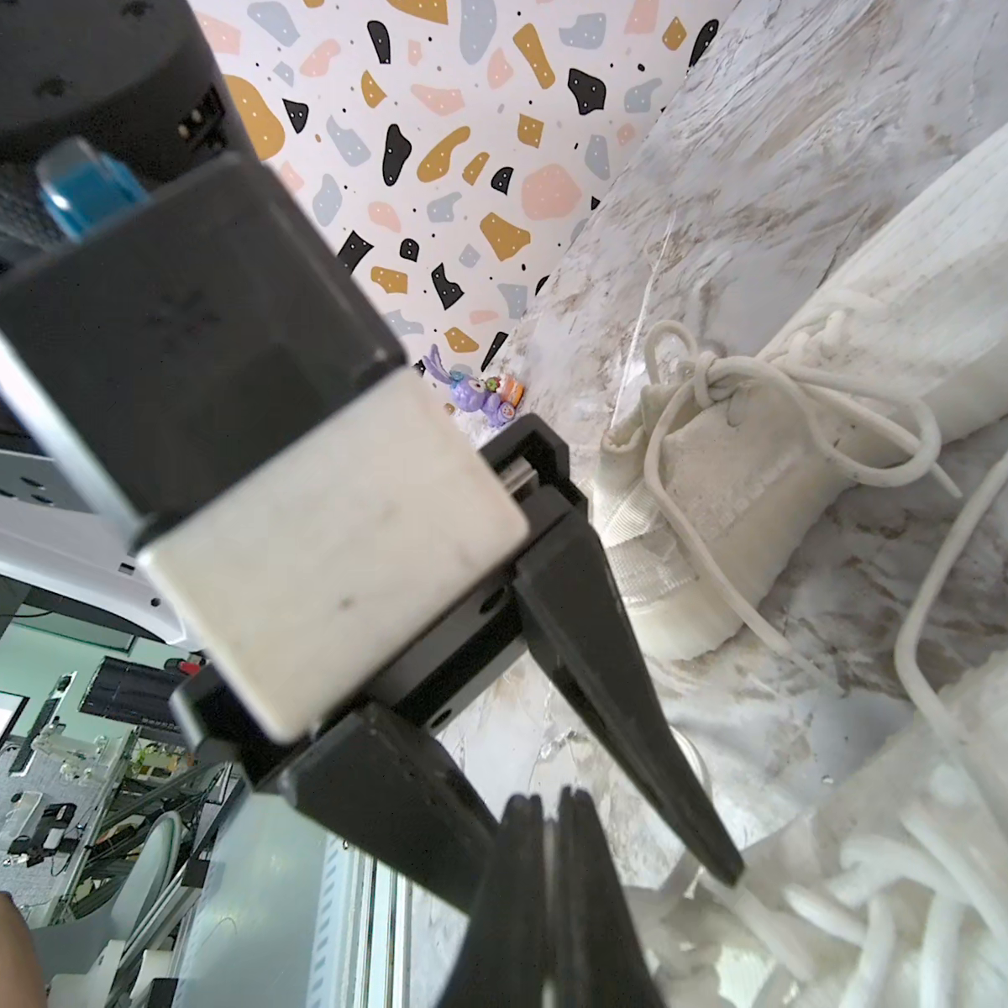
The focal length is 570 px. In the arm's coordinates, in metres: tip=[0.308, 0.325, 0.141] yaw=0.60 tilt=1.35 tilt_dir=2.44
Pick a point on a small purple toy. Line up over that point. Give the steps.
Small purple toy: at (488, 396)
Going straight down, the gripper lands at: (777, 886)
Offset right in the picture ≈ -0.194 m
Offset up in the picture ≈ 0.382 m
Picture right, in the arm's axes = (cos(yaw), sin(yaw)) = (cos(0.60), sin(0.60)) = (0.825, 0.565)
Picture up, in the arm's axes = (-sin(yaw), cos(yaw)) = (-0.565, 0.825)
Move = offset right × picture right + offset up × picture up = -0.194 × (0.825, 0.565) + 0.382 × (-0.565, 0.825) = (-0.376, 0.206) m
New position = tip + move = (0.308, 0.325) + (-0.376, 0.206) = (-0.068, 0.531) m
Length of the move = √((-0.376)² + 0.206²) = 0.429 m
Already lined up (within 0.02 m)? 0.429 ≥ 0.02, so no
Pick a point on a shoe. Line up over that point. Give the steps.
Shoe: at (992, 281)
Going straight down, the gripper lands at: (777, 886)
Offset right in the picture ≈ 0.102 m
Offset up in the picture ≈ 0.134 m
Picture right, in the arm's axes = (cos(yaw), sin(yaw)) = (cos(0.60), sin(0.60)) = (0.825, 0.565)
Picture up, in the arm's axes = (-sin(yaw), cos(yaw)) = (-0.565, 0.825)
Move = offset right × picture right + offset up × picture up = 0.102 × (0.825, 0.565) + 0.134 × (-0.565, 0.825) = (0.008, 0.168) m
New position = tip + move = (0.308, 0.325) + (0.008, 0.168) = (0.316, 0.493) m
Length of the move = √(0.008² + 0.168²) = 0.168 m
Already lined up (within 0.02 m)? 0.168 ≥ 0.02, so no
